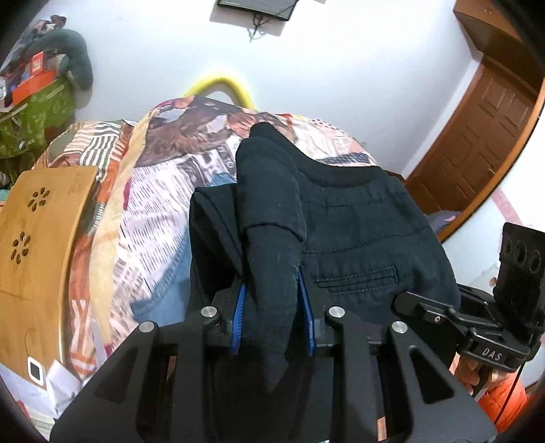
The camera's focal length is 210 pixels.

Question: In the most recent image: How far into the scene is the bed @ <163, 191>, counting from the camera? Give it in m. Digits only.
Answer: 0.36

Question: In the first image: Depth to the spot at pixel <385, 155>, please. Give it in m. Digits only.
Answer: 1.84

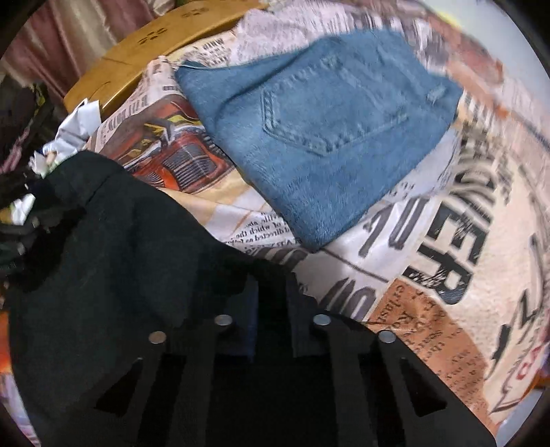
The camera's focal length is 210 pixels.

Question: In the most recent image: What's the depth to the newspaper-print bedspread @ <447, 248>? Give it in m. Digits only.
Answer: 0.10

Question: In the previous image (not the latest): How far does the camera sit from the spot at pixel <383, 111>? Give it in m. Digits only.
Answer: 1.41

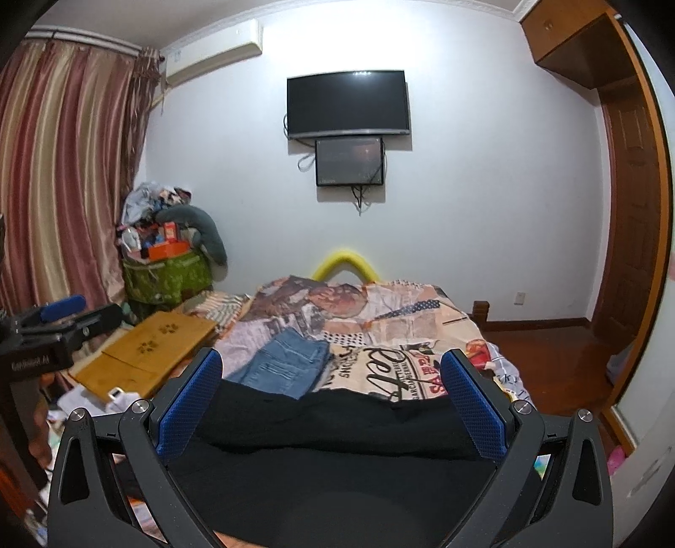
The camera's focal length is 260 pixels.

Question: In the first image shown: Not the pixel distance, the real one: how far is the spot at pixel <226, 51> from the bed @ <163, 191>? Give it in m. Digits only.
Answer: 1.02

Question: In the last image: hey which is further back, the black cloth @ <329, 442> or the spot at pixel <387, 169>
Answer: spot at pixel <387, 169>

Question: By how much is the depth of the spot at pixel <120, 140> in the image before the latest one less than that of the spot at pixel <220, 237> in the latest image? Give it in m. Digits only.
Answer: 1.58

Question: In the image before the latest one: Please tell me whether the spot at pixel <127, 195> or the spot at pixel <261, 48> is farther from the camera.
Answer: spot at pixel <261, 48>

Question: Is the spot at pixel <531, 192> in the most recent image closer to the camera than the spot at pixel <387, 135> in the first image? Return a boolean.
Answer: True

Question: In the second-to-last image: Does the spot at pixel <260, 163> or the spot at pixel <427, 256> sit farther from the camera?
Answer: spot at pixel <260, 163>

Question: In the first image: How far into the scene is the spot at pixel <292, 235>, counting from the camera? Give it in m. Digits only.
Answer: 0.11

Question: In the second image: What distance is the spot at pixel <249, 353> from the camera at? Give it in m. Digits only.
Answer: 0.06

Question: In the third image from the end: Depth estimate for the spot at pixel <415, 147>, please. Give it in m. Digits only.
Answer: 1.82

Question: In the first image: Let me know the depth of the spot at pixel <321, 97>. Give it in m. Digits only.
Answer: 1.25

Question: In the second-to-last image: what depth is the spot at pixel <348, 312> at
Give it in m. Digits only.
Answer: 0.11

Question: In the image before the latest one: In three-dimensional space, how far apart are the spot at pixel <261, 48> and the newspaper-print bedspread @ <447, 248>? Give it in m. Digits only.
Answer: 0.30

